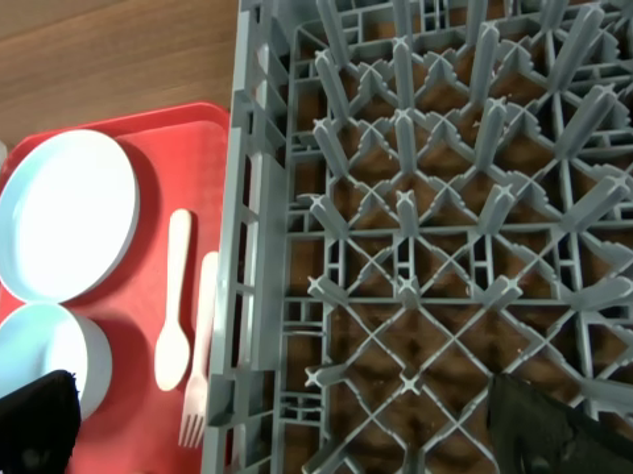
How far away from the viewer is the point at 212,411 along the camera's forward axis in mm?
246

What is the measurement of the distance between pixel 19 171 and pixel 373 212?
38.4 centimetres

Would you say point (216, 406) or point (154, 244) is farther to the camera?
point (154, 244)

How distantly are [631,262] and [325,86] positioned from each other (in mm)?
231

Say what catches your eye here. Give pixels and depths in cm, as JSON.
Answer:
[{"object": "dishwasher rack", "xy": [259, 198], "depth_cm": 31.0}, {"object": "spoon", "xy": [174, 303], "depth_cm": 36.0}]

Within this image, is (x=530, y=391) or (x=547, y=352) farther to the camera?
(x=547, y=352)

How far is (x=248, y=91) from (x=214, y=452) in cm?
23.5

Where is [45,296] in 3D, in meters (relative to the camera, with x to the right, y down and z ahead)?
(-0.267, 0.059, 0.398)

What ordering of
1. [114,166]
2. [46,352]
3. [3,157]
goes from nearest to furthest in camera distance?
[46,352], [114,166], [3,157]

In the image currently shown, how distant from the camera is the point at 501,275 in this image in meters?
0.29

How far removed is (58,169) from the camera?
1.449 feet

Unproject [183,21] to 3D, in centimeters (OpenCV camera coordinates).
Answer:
(-14.6, -23.7, 45.7)

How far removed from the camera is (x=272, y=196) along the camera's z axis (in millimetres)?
330

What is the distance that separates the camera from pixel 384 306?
0.32m

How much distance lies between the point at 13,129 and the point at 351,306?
46.2 centimetres

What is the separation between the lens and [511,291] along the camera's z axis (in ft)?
0.87

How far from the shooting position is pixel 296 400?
0.32 m

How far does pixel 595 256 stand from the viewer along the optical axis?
29.8cm
